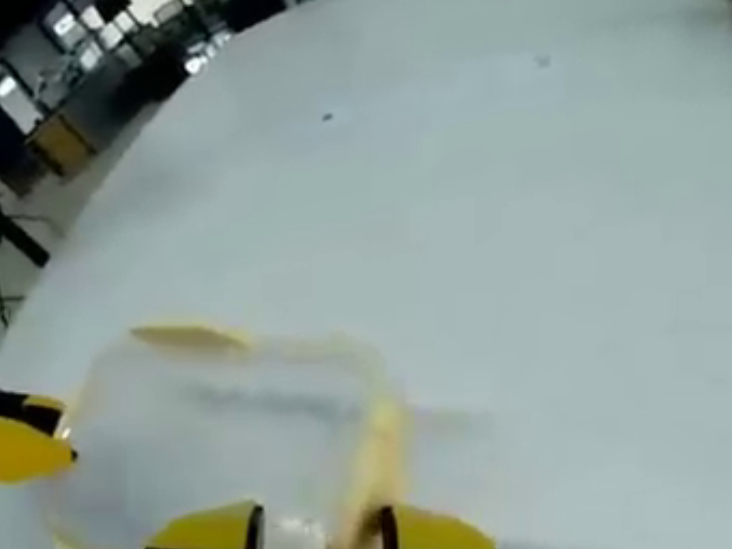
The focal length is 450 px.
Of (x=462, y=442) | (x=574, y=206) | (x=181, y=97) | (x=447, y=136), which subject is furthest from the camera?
(x=181, y=97)

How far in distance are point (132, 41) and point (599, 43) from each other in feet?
17.638

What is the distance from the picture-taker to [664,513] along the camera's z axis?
4.99 inches

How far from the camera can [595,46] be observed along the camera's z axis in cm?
33.0

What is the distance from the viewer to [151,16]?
424.8cm

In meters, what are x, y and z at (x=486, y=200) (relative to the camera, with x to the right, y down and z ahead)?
(0.073, -0.045, 0.268)

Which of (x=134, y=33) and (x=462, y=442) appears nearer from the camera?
(x=462, y=442)

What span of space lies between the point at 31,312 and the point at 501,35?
2.229ft

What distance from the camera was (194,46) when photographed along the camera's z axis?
14.228 feet

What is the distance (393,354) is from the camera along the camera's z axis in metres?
0.226

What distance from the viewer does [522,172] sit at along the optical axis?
0.885ft

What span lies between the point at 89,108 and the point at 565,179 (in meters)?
5.223

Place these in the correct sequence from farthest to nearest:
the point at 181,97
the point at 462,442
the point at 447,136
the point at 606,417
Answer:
the point at 181,97
the point at 447,136
the point at 462,442
the point at 606,417

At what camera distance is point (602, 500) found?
0.466 ft

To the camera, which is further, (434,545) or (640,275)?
(640,275)

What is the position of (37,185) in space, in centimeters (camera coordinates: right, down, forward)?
(-383.5, -116.1, 430.8)

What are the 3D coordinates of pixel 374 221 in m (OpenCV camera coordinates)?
(0.006, -0.034, 0.298)

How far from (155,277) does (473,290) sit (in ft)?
0.947

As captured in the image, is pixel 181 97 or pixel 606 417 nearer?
pixel 606 417

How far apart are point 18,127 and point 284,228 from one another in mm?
5736

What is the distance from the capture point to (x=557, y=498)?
15.1 cm

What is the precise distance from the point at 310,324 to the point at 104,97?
206.60 inches

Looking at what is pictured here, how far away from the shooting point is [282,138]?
0.445 meters
